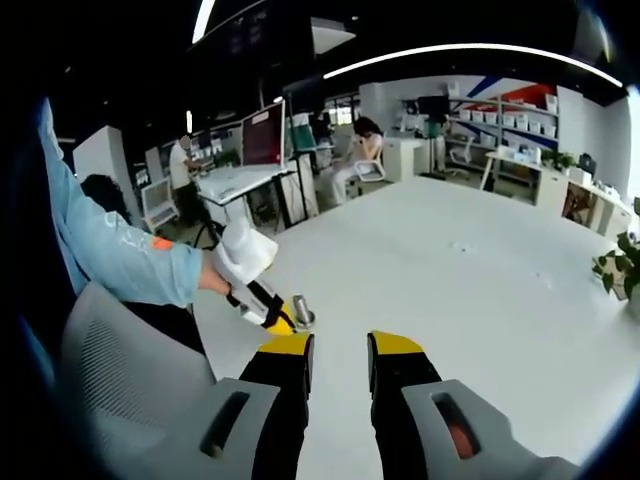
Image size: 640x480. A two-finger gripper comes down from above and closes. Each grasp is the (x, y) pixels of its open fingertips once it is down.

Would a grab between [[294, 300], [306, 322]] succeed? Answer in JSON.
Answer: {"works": true}

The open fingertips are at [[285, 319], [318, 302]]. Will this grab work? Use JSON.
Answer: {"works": true}

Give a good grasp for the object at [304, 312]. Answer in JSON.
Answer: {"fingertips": [[285, 308], [320, 312]]}

